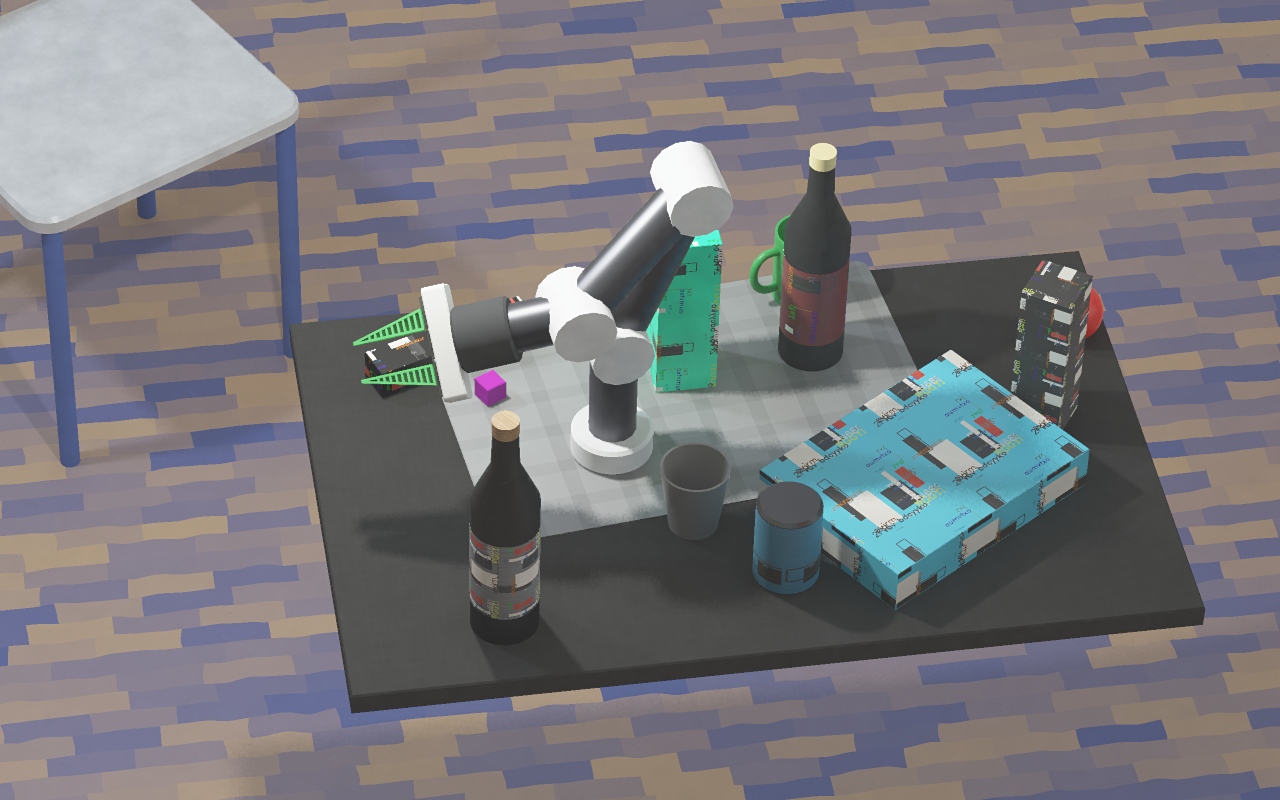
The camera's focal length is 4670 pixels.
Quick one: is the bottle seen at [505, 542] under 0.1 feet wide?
no
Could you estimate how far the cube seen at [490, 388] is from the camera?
17.5 feet
